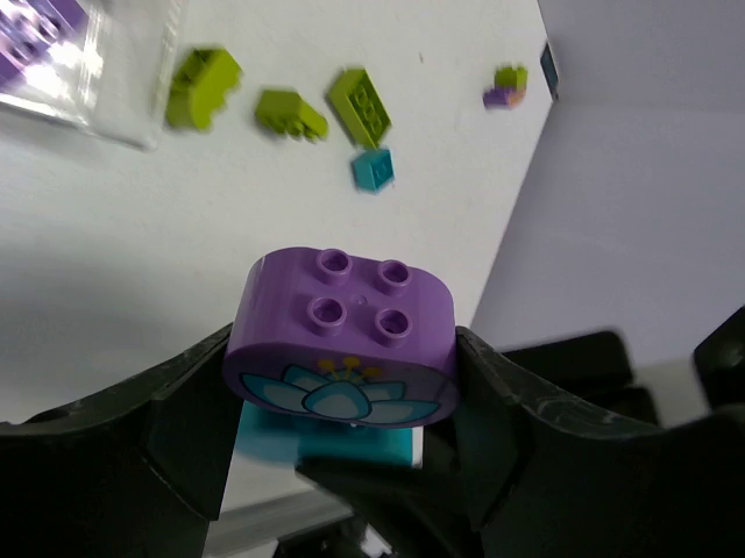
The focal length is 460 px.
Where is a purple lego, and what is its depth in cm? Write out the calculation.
Pixel: (342, 337)
Edge pixels: (236, 318), (454, 355)
Size in the image = √((454 − 236)² + (355 − 318)²) = 221 px
Physical size ≈ 5.6 cm
Depth = focal length × physical size ÷ size in the image = 460 × 5.6 ÷ 221 = 11.7 cm
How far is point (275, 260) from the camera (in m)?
0.120
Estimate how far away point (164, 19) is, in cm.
26.2
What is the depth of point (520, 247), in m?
0.816
